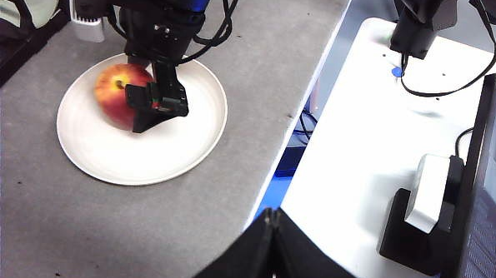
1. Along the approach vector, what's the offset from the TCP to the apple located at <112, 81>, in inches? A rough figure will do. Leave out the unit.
13
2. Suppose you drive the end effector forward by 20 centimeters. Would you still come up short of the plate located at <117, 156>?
Yes
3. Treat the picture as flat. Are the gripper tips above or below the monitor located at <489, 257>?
Above
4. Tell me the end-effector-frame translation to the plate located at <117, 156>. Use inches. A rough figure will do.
7 left / 4 down / 12 forward
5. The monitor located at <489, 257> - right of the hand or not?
Yes
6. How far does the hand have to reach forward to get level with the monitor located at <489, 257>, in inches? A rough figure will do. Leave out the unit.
6
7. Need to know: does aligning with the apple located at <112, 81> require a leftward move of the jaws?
Yes
